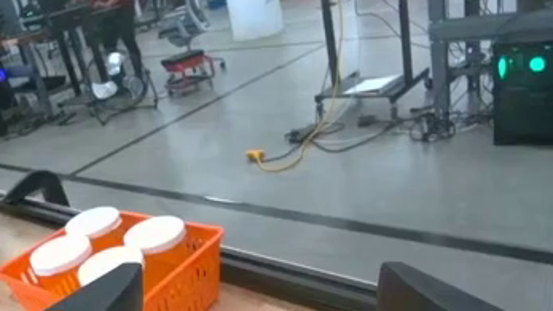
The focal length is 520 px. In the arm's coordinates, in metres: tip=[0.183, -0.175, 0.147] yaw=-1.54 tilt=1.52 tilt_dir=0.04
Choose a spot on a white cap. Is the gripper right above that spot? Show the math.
White cap: at (155, 235)
Spot straight below the gripper: below the image
Offset right in the image ≈ -0.073 m
Offset up in the image ≈ 0.239 m
Image right, in the arm's axes = (cos(yaw), sin(yaw)) = (cos(-1.54), sin(-1.54)) = (0.031, -1.000)
Image up, in the arm's axes = (-sin(yaw), cos(yaw)) = (1.000, 0.031)
Move = offset right × image right + offset up × image up = -0.073 × (0.031, -1.000) + 0.239 × (1.000, 0.031) = (0.237, 0.080) m
Target = tip + move = (0.183, -0.175) + (0.237, 0.080) = (0.420, -0.095) m
Length of the move = √(0.237² + 0.080²) = 0.250 m
Lined up (within 0.02 m)? 0.250 ≥ 0.02, so no
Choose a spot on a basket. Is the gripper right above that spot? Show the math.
Basket: at (180, 299)
Spot straight below the gripper: below the image
Offset right in the image ≈ -0.059 m
Offset up in the image ≈ 0.203 m
Image right, in the arm's axes = (cos(yaw), sin(yaw)) = (cos(-1.54), sin(-1.54)) = (0.031, -1.000)
Image up, in the arm's axes = (-sin(yaw), cos(yaw)) = (1.000, 0.031)
Move = offset right × image right + offset up × image up = -0.059 × (0.031, -1.000) + 0.203 × (1.000, 0.031) = (0.201, 0.065) m
Target = tip + move = (0.183, -0.175) + (0.201, 0.065) = (0.384, -0.110) m
Length of the move = √(0.201² + 0.065²) = 0.211 m
Lined up (within 0.02 m)? 0.211 ≥ 0.02, so no
